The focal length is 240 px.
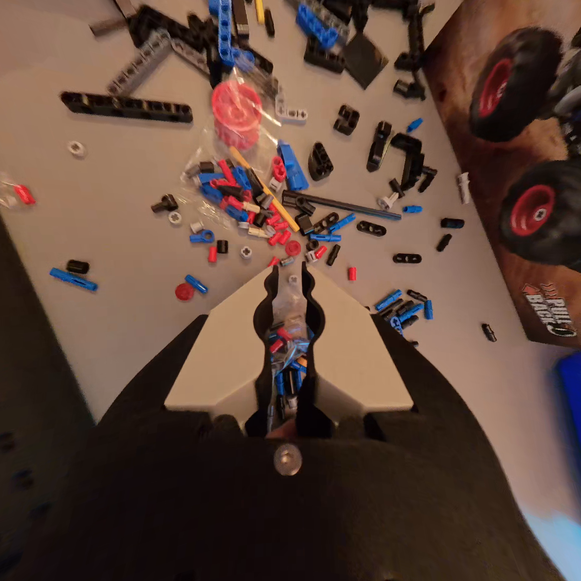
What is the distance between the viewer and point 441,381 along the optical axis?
2.75 inches

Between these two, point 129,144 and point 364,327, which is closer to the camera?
point 364,327

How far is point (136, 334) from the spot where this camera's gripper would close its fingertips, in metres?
0.107

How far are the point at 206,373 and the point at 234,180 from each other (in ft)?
0.423

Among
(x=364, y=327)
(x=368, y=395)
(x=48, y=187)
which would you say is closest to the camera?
(x=368, y=395)

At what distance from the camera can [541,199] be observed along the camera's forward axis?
0.167m

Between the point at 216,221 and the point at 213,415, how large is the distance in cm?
13.3

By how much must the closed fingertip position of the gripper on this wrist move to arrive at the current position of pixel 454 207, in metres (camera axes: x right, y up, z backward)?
(0.139, 0.056, -0.054)

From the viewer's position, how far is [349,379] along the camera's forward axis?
70 millimetres

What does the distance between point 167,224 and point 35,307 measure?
0.086m

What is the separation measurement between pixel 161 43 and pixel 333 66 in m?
0.116

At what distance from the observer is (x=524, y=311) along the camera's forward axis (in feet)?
0.690

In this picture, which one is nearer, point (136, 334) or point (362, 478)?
point (362, 478)

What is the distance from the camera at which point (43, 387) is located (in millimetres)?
132

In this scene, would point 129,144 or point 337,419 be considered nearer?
point 337,419

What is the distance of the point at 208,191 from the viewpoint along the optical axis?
157 mm

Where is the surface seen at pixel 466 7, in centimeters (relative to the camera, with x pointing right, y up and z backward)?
(11.6, 18.7, -16.1)

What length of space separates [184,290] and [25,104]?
0.141 meters

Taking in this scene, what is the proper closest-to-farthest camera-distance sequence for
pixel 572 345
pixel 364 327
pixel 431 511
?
pixel 431 511
pixel 364 327
pixel 572 345

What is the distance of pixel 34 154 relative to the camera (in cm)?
14.4

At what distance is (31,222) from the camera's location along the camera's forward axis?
0.143 m

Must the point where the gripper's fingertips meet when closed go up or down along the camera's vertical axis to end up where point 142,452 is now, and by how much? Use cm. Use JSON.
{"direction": "down", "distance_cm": 5.0}

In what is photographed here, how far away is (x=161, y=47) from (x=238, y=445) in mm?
222

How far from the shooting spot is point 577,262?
0.539 ft

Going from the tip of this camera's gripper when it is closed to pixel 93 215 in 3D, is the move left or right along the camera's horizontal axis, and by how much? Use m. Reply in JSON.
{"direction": "left", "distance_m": 0.122}

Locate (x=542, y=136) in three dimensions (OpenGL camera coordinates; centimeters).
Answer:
(15.9, 9.7, -15.4)

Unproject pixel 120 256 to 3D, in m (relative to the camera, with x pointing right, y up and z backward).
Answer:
(-0.107, 0.021, -0.153)
